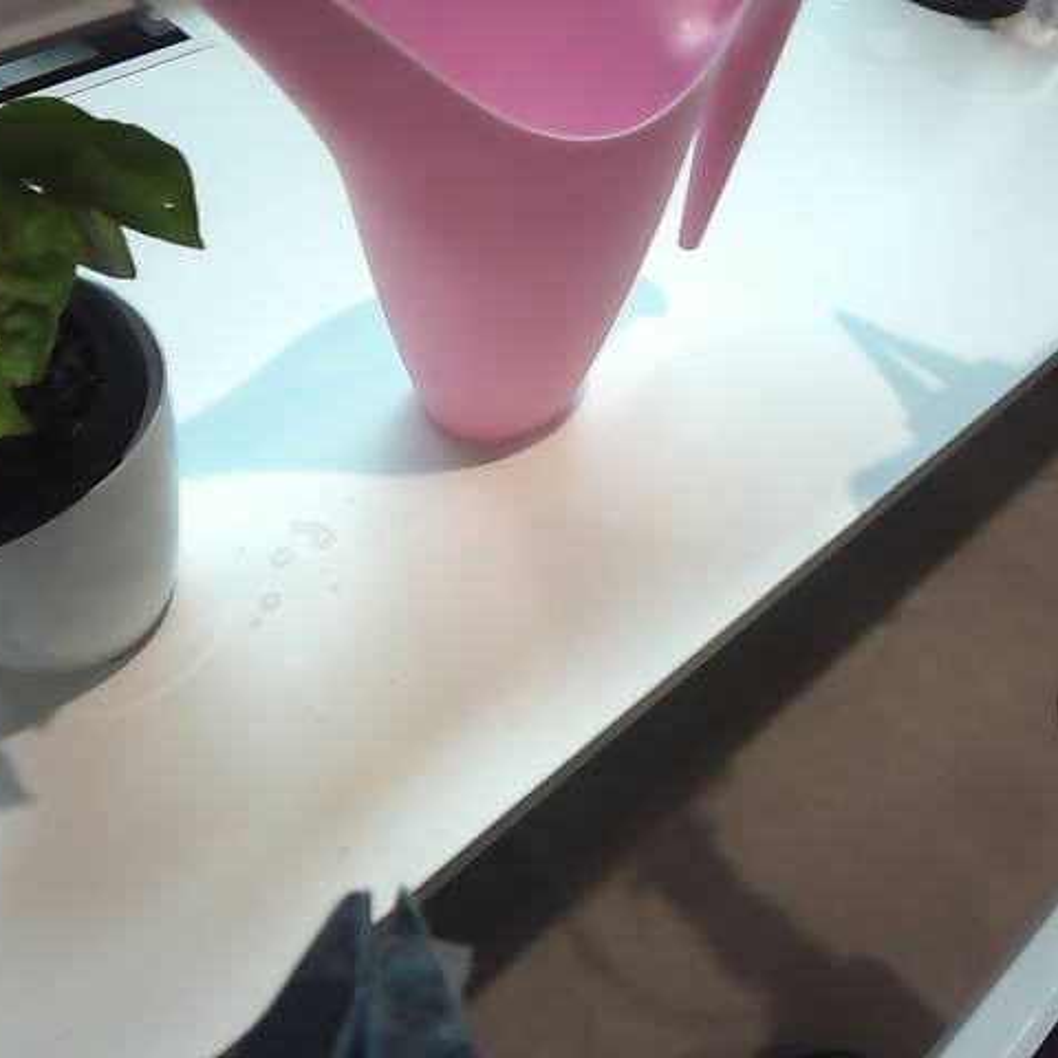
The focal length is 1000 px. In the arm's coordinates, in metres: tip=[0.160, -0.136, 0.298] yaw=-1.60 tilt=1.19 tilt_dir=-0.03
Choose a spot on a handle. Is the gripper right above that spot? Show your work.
Handle: pixel (752, 54)
Where the gripper would land: below the picture
Offset right in the picture ≈ 0.113 m
Offset up in the picture ≈ 0.371 m
Picture right, in the arm's axes = (cos(yaw), sin(yaw)) = (cos(-1.60), sin(-1.60)) = (-0.029, -1.000)
Picture up, in the arm's axes = (-sin(yaw), cos(yaw)) = (1.000, -0.029)
Move = offset right * picture right + offset up * picture up = 0.113 * (-0.029, -1.000) + 0.371 * (1.000, -0.029) = (0.368, -0.124) m
New position = tip + move = (0.160, -0.136) + (0.368, -0.124) = (0.528, -0.260) m
Distance to move = sqrt(0.368^2 + (-0.124)^2) = 0.388 m
Lined up (within 0.02 m)? 0.388 >= 0.02, so no
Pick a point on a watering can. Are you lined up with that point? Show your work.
Watering can: pixel (508, 137)
Where the gripper would land: below the picture
Offset right in the picture ≈ 0.015 m
Offset up in the picture ≈ 0.268 m
Picture right, in the arm's axes = (cos(yaw), sin(yaw)) = (cos(-1.60), sin(-1.60)) = (-0.029, -1.000)
Picture up, in the arm's axes = (-sin(yaw), cos(yaw)) = (1.000, -0.029)
Move = offset right * picture right + offset up * picture up = 0.015 * (-0.029, -1.000) + 0.268 * (1.000, -0.029) = (0.268, -0.023) m
New position = tip + move = (0.160, -0.136) + (0.268, -0.023) = (0.428, -0.159) m
Distance to move = sqrt(0.268^2 + (-0.023)^2) = 0.269 m
Lined up (within 0.02 m)? 0.269 >= 0.02, so no
